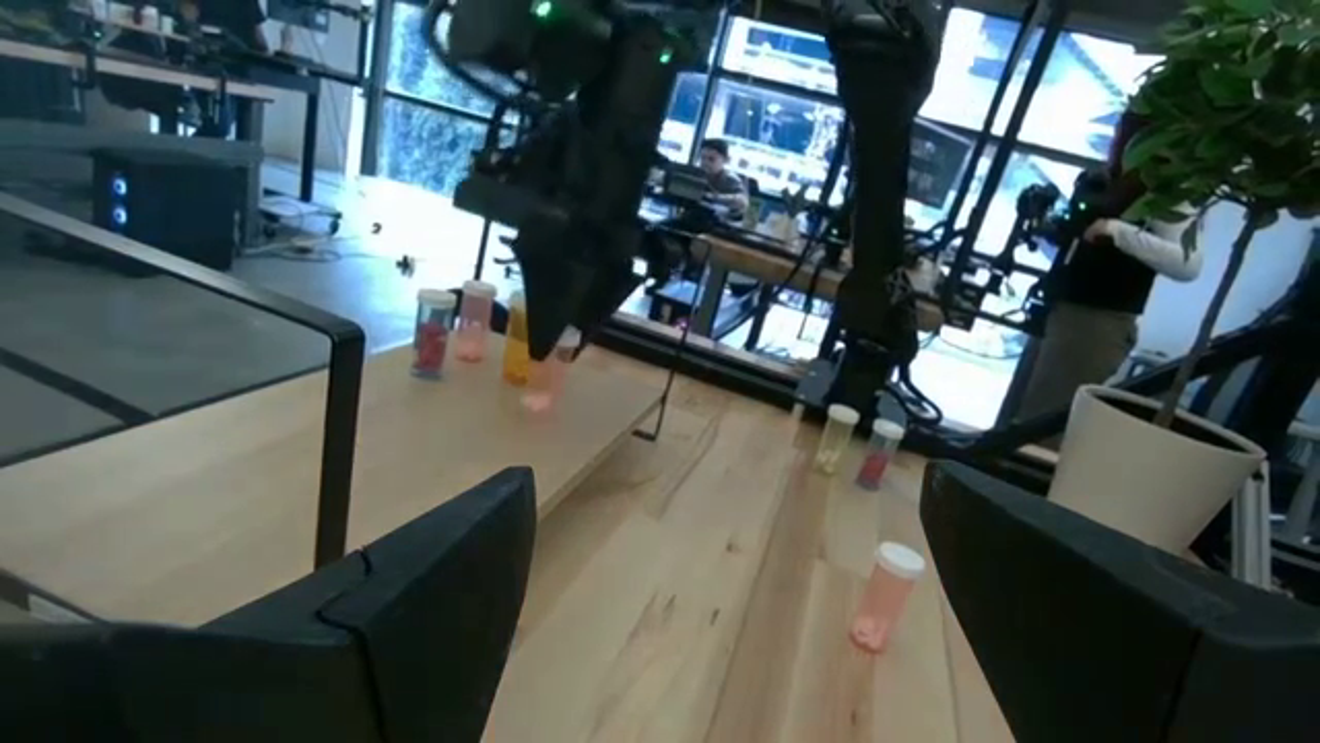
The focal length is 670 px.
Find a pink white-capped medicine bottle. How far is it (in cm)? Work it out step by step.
Position in the image: (479, 292)
Edge pixels: (467, 359), (480, 282)
Span in pixels = √((480 - 467)² + (359 - 282)²) = 78 px
Real span ≈ 6.5 cm
Depth = focal length · real span / span in pixels = 670 · 6.5 / 78 = 55.8 cm
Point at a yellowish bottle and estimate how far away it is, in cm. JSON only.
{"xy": [510, 341], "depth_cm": 52.2}
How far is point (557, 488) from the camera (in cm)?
39.3
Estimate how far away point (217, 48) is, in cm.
304.3
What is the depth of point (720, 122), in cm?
329.9
